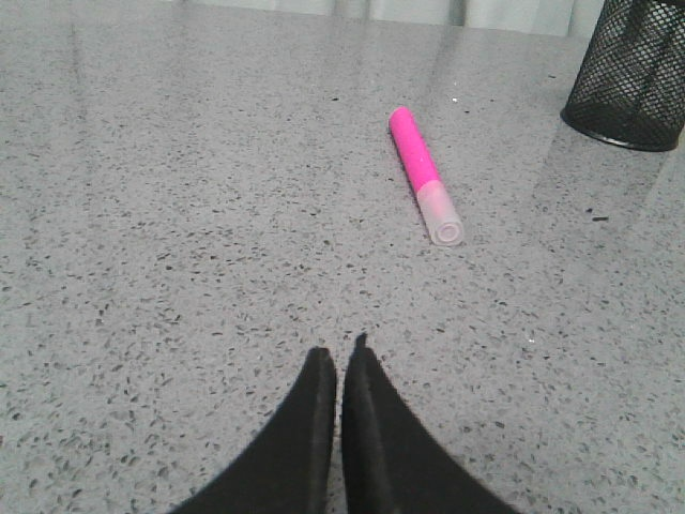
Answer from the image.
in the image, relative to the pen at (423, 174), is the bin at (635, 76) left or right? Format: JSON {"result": "right"}
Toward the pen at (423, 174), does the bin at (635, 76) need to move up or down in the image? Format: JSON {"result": "down"}
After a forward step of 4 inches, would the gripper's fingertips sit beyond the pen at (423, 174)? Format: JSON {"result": false}
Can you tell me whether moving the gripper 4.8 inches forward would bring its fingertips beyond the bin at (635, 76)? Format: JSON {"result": false}
